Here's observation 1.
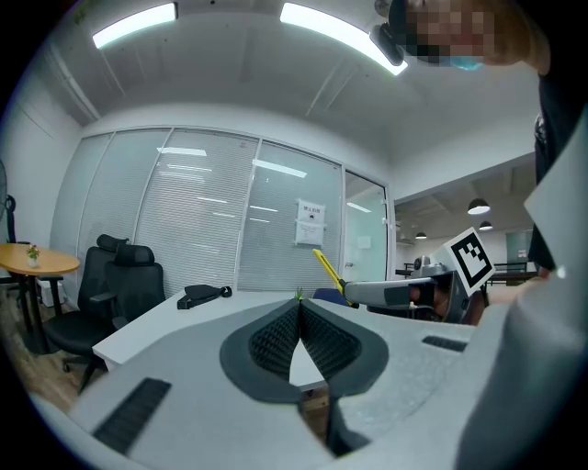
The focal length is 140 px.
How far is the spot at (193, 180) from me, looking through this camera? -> Depth: 3.6 ft.
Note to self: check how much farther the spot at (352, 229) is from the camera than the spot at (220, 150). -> By about 1.5 ft.
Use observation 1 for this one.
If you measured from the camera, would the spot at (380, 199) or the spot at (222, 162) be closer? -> The spot at (222, 162) is the nearer one.
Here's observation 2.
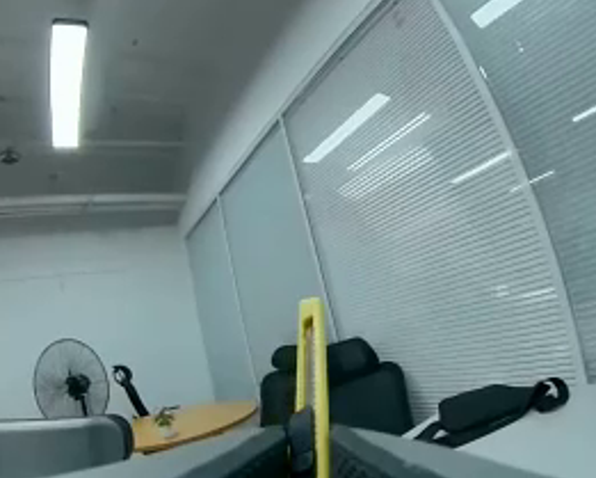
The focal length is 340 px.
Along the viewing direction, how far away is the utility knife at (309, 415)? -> 0.4 ft.
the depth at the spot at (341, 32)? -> 5.0 ft or so.
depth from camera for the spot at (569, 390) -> That's 2.5 ft.
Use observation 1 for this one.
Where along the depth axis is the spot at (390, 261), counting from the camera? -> Close to 5.9 ft.
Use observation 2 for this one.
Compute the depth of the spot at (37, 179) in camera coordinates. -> About 9.9 ft from the camera.
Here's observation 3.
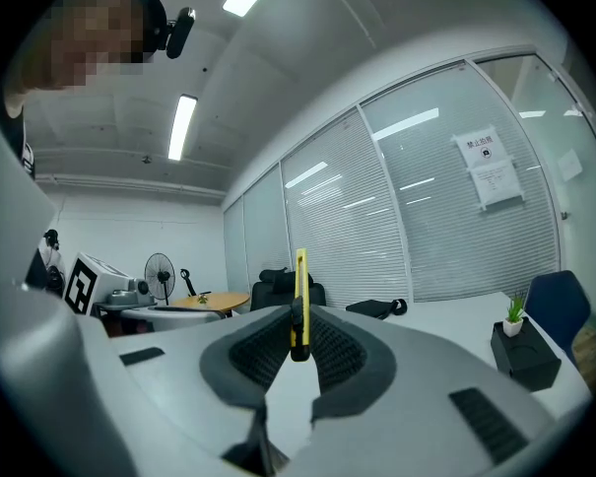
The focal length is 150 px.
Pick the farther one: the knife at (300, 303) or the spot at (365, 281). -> The spot at (365, 281) lies farther out.
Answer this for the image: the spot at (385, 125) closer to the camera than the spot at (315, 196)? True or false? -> True
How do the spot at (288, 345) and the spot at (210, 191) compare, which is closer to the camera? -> The spot at (288, 345) is nearer the lens.
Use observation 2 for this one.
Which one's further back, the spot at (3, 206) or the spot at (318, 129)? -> The farther one is the spot at (3, 206).
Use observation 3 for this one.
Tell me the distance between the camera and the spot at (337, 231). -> Roughly 3.9 ft from the viewpoint.
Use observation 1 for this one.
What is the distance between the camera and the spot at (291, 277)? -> 4.3 ft.
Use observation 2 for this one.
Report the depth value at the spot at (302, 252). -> Its depth is about 6.2 ft.
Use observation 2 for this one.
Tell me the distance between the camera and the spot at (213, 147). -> 9.3 ft.
